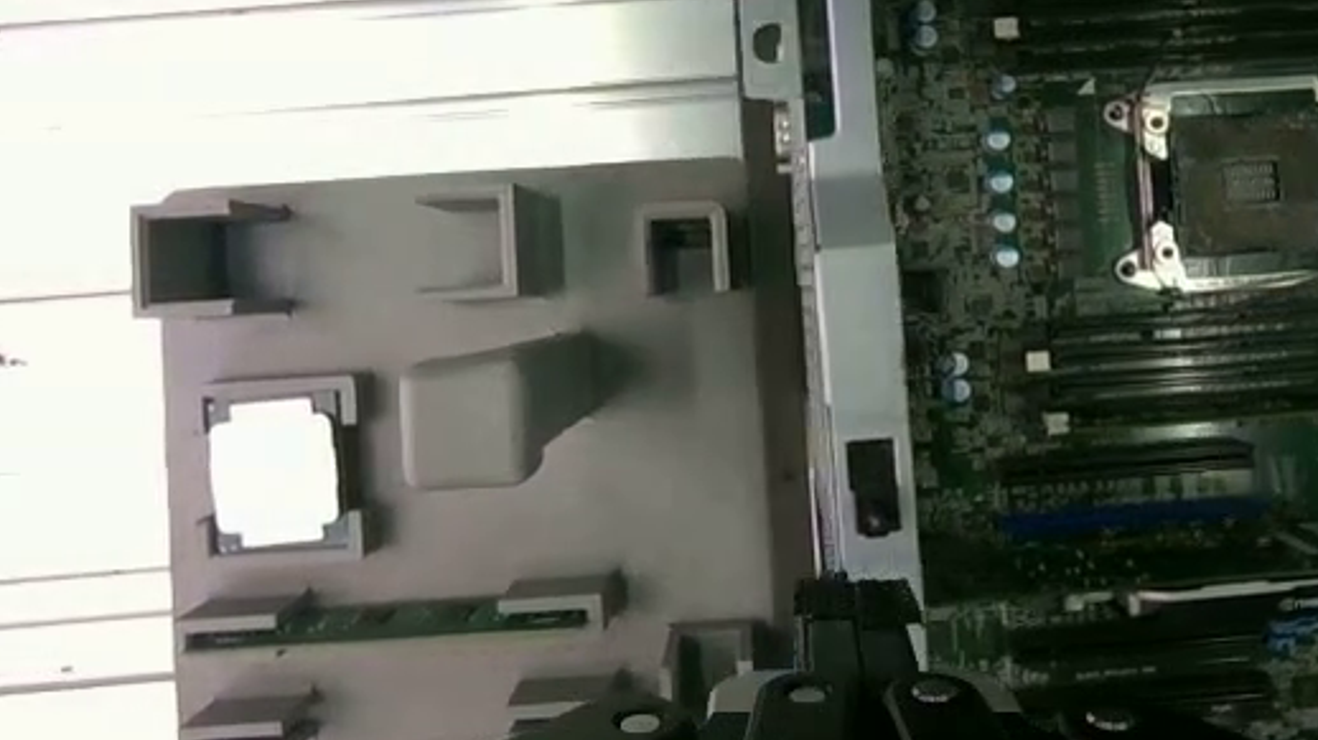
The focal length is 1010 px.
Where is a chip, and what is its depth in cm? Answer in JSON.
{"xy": [1255, 184], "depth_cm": 36.0}
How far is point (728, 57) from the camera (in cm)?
37.8
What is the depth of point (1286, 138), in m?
0.36
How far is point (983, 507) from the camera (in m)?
0.35
